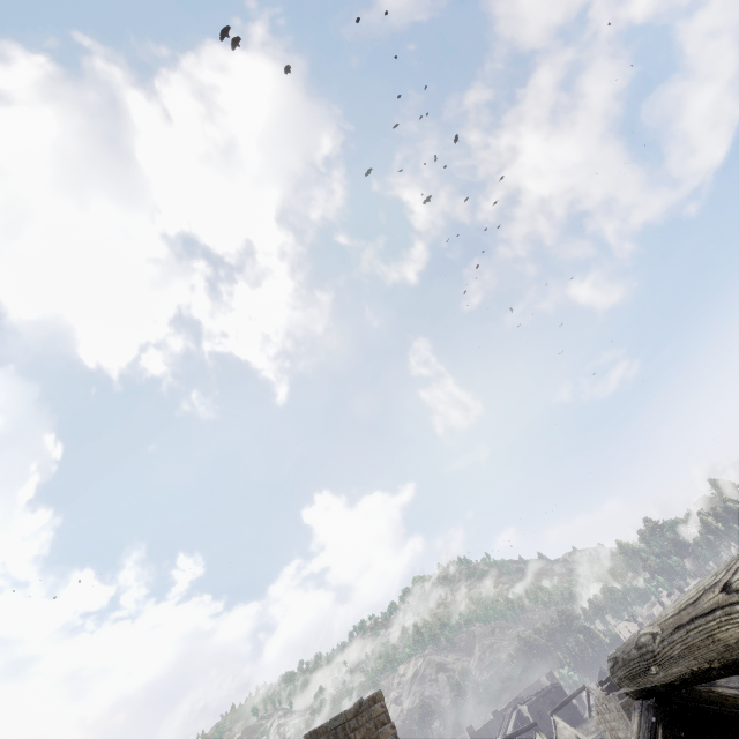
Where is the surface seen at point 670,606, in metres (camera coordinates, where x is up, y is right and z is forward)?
(-1.74, 2.20, 2.71)

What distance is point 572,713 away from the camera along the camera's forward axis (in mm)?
47125

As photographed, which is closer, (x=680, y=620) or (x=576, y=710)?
(x=680, y=620)

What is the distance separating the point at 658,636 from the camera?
2801mm

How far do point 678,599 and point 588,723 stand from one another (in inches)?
1975

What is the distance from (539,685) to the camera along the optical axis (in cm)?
7250

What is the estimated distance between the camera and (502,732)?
49312 mm

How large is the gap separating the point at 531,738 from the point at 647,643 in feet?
216

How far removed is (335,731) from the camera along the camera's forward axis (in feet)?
56.6

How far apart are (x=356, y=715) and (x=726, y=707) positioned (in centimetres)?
2012

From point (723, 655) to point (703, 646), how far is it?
11 centimetres

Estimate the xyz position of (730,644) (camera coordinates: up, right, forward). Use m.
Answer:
(-1.57, 2.06, 2.11)

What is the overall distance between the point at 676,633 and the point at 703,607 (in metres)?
0.52

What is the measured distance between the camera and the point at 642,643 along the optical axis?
307cm

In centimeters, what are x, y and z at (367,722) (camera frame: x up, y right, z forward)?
(-1663, -8, 1742)

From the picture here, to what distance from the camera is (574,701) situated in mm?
64000

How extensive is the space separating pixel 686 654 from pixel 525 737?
68784mm

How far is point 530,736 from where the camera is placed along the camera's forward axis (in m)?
49.3

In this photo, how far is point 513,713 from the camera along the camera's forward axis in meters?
50.7
